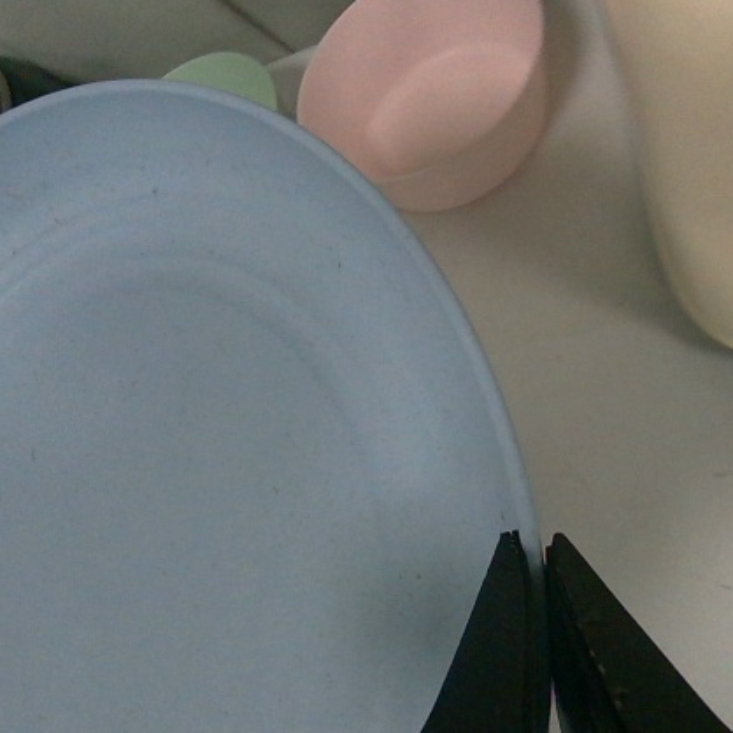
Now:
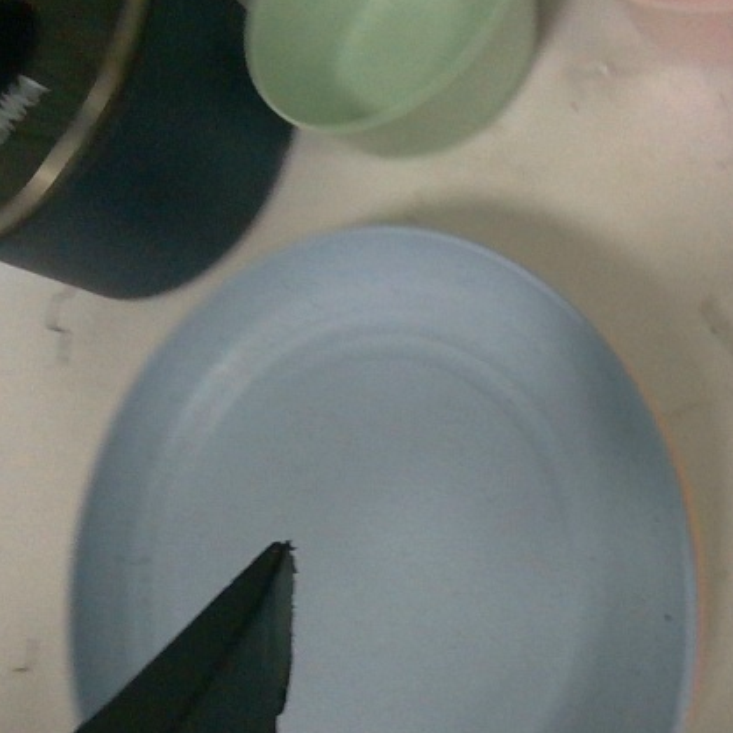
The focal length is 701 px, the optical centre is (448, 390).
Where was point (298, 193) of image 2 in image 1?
hidden
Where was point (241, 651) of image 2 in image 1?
on the gripper
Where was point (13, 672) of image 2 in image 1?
out of view
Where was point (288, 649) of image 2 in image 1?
on the gripper
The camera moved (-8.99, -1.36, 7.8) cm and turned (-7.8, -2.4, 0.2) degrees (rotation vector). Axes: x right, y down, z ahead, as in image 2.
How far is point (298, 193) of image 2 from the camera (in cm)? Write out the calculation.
Same point in image 1: hidden, so can't triangulate
Depth ~ 30.3 cm
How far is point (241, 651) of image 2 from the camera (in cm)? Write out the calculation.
Same point in image 1: it moves with the camera, so can't triangulate
Depth ~ 8.3 cm
